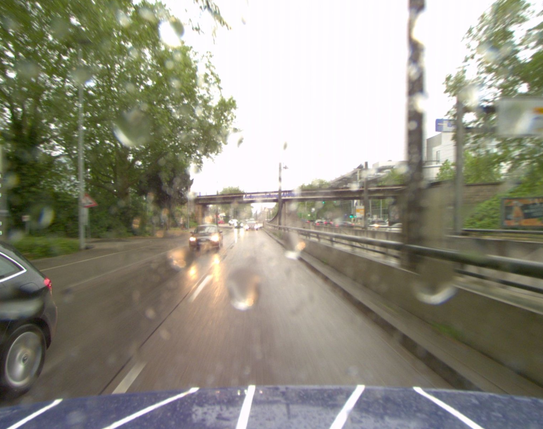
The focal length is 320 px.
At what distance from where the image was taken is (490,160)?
1211 inches

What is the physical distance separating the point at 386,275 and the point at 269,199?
185ft

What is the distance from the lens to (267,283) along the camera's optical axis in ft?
28.1

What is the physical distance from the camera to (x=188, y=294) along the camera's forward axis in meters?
7.35

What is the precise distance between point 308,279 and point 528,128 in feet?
47.5

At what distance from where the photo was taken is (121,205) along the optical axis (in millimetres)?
31272

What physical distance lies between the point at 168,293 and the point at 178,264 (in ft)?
16.9

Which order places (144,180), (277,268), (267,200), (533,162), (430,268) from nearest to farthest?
1. (430,268)
2. (277,268)
3. (533,162)
4. (144,180)
5. (267,200)

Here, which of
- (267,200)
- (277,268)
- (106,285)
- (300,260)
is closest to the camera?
(106,285)

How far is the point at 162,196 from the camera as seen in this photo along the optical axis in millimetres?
42204

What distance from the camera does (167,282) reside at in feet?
29.0

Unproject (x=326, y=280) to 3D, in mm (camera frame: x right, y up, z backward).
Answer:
(1358, -1682, -8211)

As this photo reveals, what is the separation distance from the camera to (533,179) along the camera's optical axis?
29.2 metres

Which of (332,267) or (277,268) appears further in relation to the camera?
(277,268)

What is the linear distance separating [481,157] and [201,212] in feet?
167

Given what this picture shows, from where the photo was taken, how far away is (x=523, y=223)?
3105 cm

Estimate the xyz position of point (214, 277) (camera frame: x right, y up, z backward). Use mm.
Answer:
(-1764, -1903, -9640)

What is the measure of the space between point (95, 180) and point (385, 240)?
31.0 metres

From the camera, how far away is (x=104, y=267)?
10768 mm

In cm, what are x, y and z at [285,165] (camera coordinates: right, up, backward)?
(108, 440, -2937)

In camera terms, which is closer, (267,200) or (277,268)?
(277,268)

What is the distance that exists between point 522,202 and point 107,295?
35842mm

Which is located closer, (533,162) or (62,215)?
(62,215)
